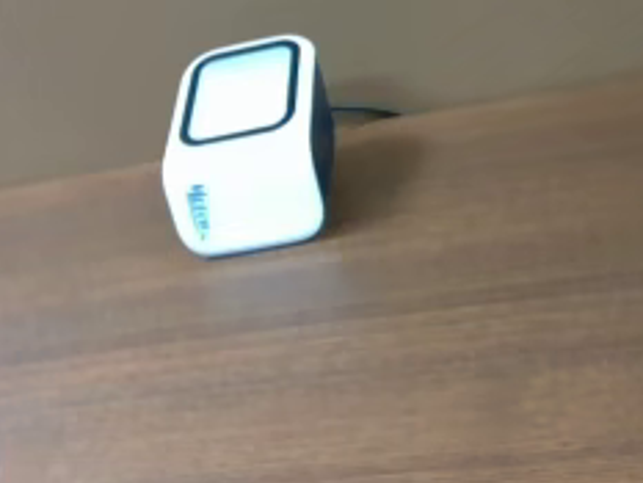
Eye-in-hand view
What's the depth of the spot at pixel x=346, y=346 in this frame? (in mm) 433 millimeters
What's the depth of the spot at pixel x=437, y=200 in this frame? (in mm) 522 millimeters
The spot at pixel x=189, y=296 or the spot at pixel x=442, y=332: which one is nearer the camera? The spot at pixel x=442, y=332
